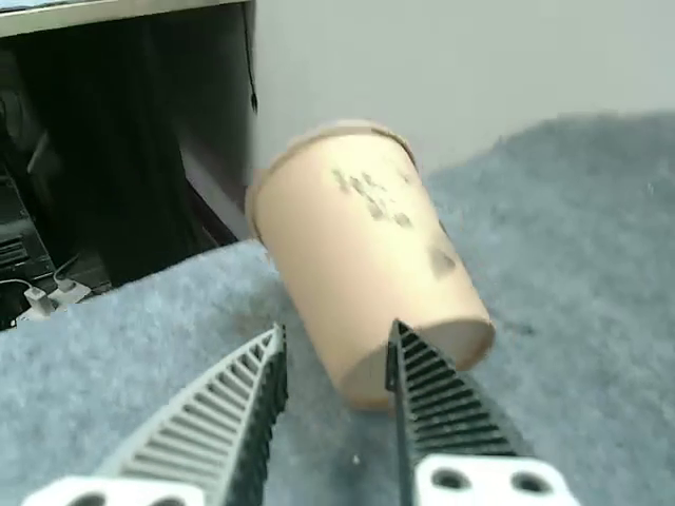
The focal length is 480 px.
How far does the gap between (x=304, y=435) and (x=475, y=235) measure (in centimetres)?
12.4

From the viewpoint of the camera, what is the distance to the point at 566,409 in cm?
15.9

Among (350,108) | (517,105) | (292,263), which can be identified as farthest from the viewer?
(350,108)

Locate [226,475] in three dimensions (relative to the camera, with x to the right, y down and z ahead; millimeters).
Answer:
(-17, 37, 79)

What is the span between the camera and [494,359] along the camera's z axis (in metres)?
0.173

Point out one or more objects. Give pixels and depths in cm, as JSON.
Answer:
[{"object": "paper cup", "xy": [363, 242], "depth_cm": 14.0}]

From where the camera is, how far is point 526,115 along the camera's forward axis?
0.369 m

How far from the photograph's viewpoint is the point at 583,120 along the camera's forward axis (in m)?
0.289

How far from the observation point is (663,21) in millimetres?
274

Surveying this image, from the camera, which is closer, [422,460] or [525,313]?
[422,460]

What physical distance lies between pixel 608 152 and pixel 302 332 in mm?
202

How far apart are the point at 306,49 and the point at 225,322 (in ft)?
1.525

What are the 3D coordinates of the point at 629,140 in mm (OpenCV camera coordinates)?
(169, -60, 270)

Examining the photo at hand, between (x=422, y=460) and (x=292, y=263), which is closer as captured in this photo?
(x=422, y=460)

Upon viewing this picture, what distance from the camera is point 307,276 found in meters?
0.147

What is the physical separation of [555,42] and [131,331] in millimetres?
324

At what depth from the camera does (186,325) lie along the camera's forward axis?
0.184 metres

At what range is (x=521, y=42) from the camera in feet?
1.151
